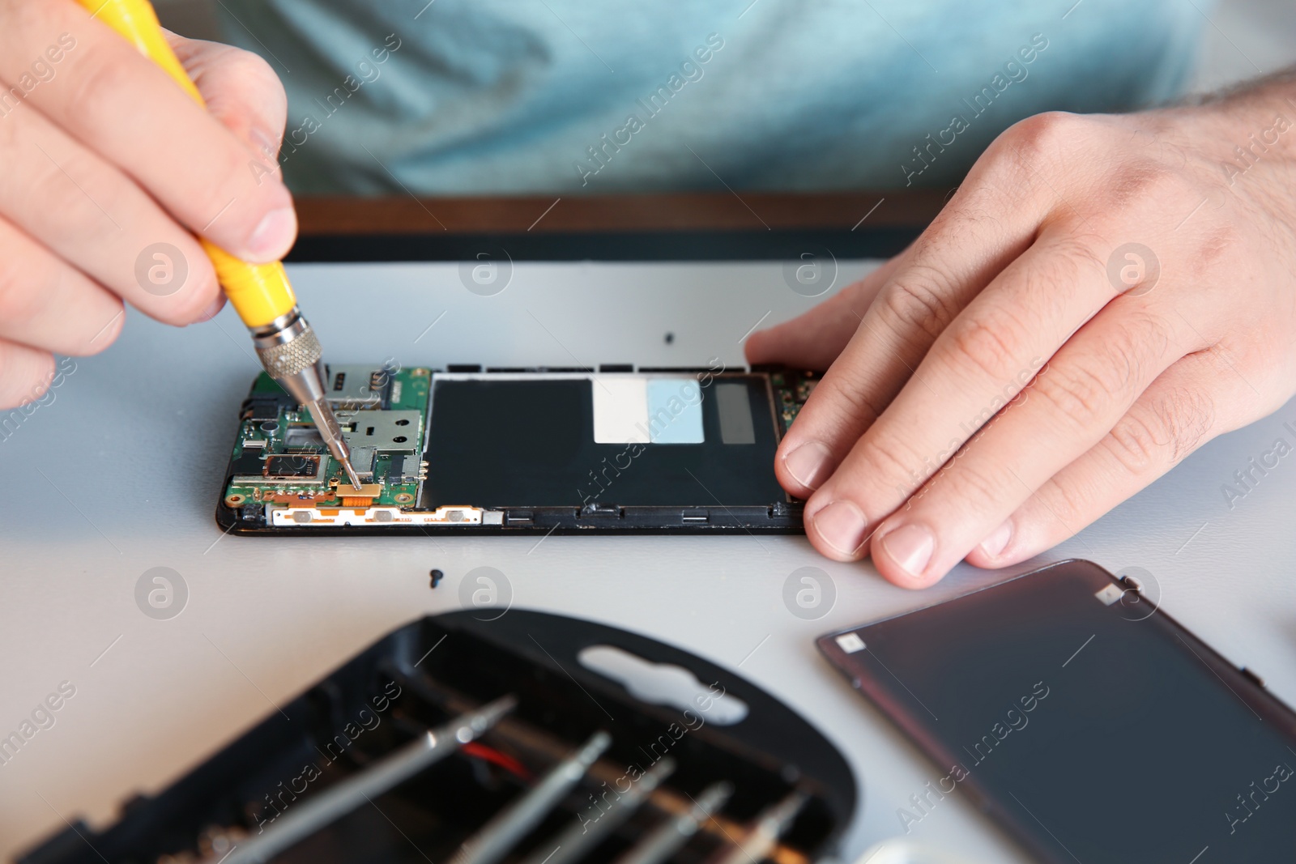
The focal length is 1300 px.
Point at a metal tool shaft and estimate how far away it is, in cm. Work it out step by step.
Position in the image: (302, 377)
Opposite edges: (274, 320), (360, 487)
Span in pixels = √((360 - 274)² + (487 - 320)²) = 188 px
Real span ≈ 3.8 cm
Depth = focal length × real span / span in pixels = 1300 × 3.8 / 188 = 26.3 cm
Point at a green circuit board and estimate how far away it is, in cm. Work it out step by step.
Position in the image: (304, 456)
Opposite edges: (232, 469), (424, 417)
Span in pixels = √((424 - 232)² + (469 - 417)²) = 199 px
Real span ≈ 4.6 cm
Depth = focal length × real span / span in pixels = 1300 × 4.6 / 199 = 30.1 cm
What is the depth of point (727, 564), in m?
0.289
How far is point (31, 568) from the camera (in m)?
0.283
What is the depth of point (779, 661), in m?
0.267
